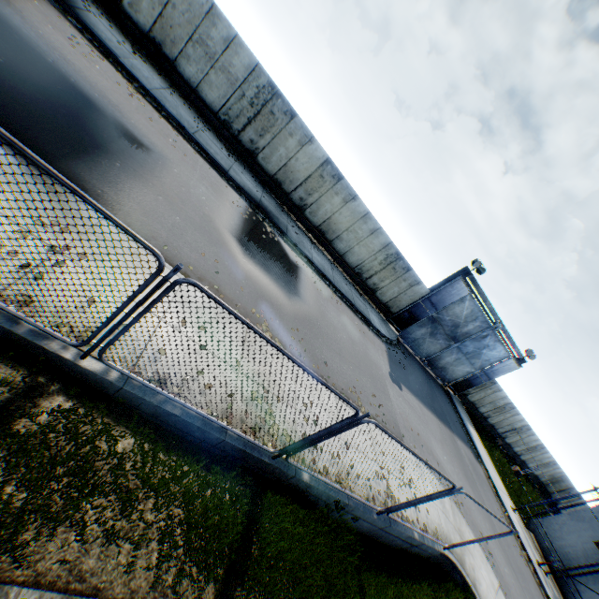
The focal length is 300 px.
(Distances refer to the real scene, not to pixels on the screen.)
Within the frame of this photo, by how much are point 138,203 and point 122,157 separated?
5.18ft

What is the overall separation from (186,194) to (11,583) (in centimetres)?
881

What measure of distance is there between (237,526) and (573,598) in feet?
83.8

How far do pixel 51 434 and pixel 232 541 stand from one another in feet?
9.45

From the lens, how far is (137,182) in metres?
7.61

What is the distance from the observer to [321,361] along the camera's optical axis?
1017cm

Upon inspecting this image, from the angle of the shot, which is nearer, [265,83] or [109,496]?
[109,496]

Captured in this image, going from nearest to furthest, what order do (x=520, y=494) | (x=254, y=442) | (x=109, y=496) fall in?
1. (x=109, y=496)
2. (x=254, y=442)
3. (x=520, y=494)

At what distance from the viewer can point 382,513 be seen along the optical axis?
24.4 ft

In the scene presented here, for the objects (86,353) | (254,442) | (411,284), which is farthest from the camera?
(411,284)

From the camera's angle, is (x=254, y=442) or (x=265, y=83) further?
(x=265, y=83)

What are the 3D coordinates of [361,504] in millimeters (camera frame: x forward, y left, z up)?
(7227, -1502, -4934)

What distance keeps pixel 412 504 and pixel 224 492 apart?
193 inches

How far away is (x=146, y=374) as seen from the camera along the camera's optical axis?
4719mm

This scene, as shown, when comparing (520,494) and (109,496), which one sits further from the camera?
(520,494)

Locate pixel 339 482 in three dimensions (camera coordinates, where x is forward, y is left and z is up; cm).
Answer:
(689, -91, -421)

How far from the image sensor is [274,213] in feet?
47.5

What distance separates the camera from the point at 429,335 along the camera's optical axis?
22172 mm

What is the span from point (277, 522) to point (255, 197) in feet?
39.5

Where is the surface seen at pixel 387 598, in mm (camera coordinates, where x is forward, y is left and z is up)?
(7059, -2084, -7048)

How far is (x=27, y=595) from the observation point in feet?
8.77

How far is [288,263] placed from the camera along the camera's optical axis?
1287 cm

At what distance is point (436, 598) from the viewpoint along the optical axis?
27.6 feet
